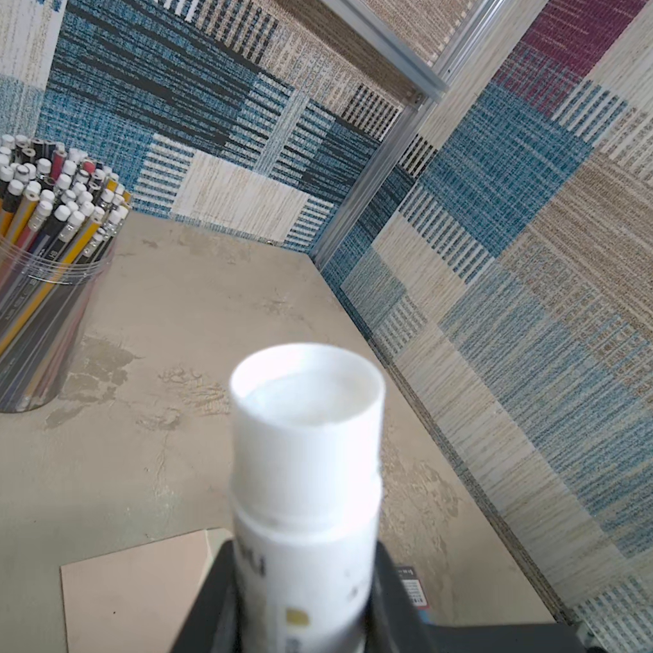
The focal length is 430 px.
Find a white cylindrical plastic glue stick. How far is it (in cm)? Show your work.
Pixel: (305, 390)
Edges: (234, 531), (376, 531)
Apparent size = 376 - 234 = 142 px
True size ~ 2.2 cm
Distance = focal length * true size / apparent size = 430 * 2.2 / 142 = 6.7 cm
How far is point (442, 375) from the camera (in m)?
0.756
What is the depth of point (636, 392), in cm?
55.7
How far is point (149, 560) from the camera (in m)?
0.328
